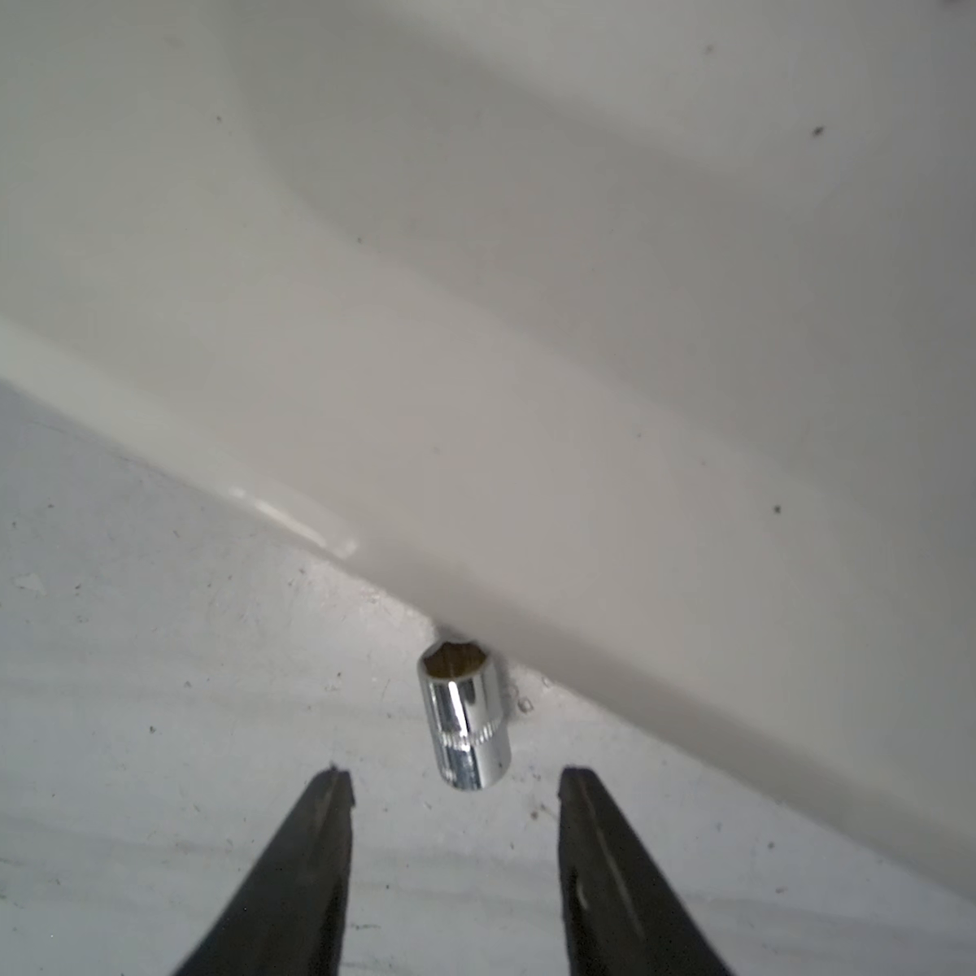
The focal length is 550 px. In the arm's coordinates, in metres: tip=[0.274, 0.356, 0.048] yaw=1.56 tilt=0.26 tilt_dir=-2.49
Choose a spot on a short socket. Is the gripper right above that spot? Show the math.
Short socket: at (456, 668)
Where the gripper would land: (479, 704)
Error right in the picture ≈ -0.005 m
Error up in the picture ≈ 0.008 m
Picture right, in the arm's axes = (cos(yaw), sin(yaw)) = (cos(1.56), sin(1.56)) = (0.011, 1.000)
Picture up, in the arm's axes = (-sin(yaw), cos(yaw)) = (-1.000, 0.011)
Move = error right × picture right + error up × picture up = -0.005 × (0.011, 1.000) + 0.008 × (-1.000, 0.011) = (-0.008, -0.005) m
Target = tip + move = (0.274, 0.356) + (-0.008, -0.005) = (0.266, 0.351) m
Distance to move = √((-0.008)² + (-0.005)²) = 0.009 m
Lined up (within 0.02 m)? 0.009 < 0.02, so yes
